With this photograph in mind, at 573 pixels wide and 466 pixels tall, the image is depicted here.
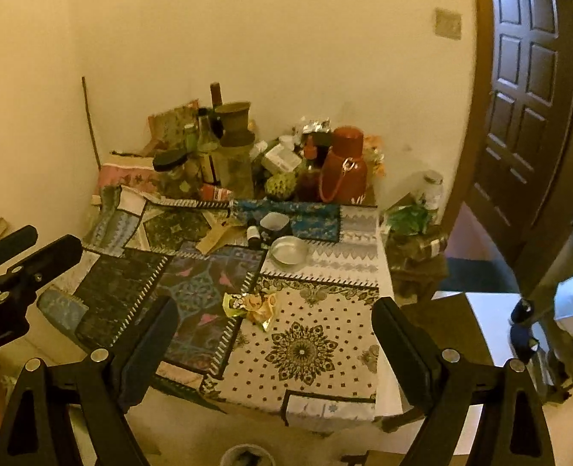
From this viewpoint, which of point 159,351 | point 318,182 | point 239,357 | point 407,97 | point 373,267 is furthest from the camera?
point 407,97

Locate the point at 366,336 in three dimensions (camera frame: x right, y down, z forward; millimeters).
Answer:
(122, 157, 364)

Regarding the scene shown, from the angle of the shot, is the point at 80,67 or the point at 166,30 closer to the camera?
the point at 166,30

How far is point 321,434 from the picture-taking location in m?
0.760

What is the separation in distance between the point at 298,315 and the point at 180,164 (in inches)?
17.15

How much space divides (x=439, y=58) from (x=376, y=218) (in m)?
0.542

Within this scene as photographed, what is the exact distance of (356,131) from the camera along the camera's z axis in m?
0.485

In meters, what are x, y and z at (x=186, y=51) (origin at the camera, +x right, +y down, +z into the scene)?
(-0.317, -0.591, 0.659)

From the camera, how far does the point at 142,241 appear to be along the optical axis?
0.551 metres

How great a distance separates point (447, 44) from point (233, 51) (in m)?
0.651

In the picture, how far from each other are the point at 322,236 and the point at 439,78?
24.07 inches

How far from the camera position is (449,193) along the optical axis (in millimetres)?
829

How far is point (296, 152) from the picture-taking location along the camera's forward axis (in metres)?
0.749

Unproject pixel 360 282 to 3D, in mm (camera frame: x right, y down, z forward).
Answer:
(130, 86, 440)

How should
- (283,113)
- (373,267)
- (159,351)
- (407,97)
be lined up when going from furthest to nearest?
(283,113) > (407,97) > (373,267) > (159,351)

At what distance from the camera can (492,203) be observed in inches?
54.49

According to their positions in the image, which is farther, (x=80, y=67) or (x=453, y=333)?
(x=80, y=67)

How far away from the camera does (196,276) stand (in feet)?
1.554

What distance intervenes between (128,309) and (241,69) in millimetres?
726

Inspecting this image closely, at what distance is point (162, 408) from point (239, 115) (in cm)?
109.9

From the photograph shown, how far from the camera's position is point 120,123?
2.838 ft

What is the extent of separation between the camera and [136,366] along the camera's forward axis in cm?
6.7

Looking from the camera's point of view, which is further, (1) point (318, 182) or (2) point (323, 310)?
(1) point (318, 182)
